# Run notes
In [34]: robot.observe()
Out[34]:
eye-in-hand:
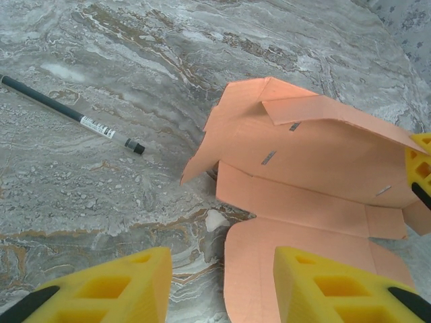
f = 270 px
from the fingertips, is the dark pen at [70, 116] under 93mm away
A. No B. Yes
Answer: A
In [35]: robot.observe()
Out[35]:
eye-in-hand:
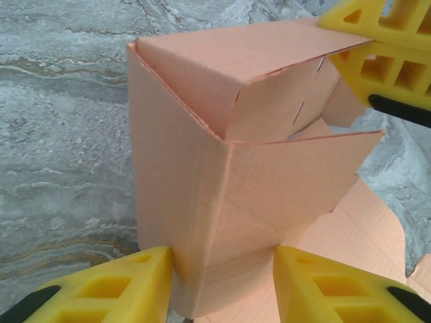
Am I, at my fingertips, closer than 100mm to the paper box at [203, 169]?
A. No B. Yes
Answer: B
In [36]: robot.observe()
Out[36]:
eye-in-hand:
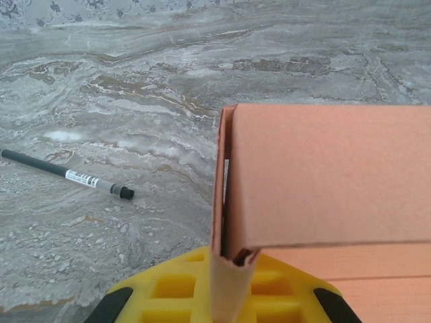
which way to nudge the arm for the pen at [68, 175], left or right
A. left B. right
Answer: A
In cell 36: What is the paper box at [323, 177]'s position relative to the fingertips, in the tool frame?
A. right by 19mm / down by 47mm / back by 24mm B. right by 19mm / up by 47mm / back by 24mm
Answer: B
